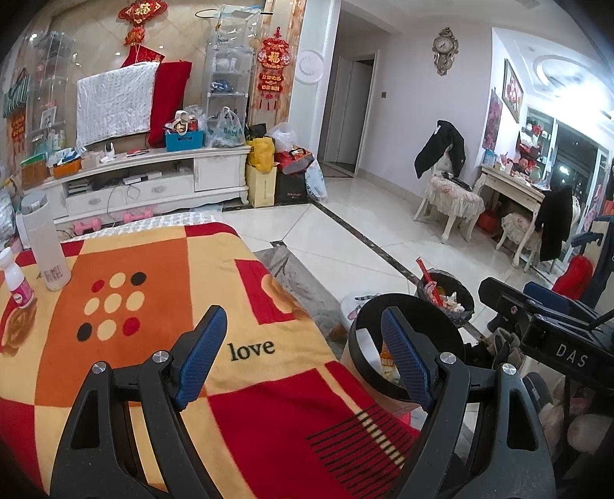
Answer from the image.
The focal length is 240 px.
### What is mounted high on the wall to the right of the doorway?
It is an ornate wall clock.

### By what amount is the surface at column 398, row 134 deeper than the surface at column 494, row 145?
0.76 m

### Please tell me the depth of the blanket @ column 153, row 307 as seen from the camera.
0.28 m

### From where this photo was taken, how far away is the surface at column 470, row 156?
1.89 m

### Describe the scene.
This is a cluttered living room with a colorful patterned cloth in the foreground and black gripper fingers reaching in. A long white cabinet stands against the back wall with cloths and bags on and around it, and red decorations hang nearby. On the right are a chair with a dark garment over it, a white table and bins on the pale tiled floor.

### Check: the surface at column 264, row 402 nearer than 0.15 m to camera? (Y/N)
N

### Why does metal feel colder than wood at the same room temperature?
Metal conducts heat away from your skin faster than wood does.

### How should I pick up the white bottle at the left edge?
Grip its body gently, keeping it upright.

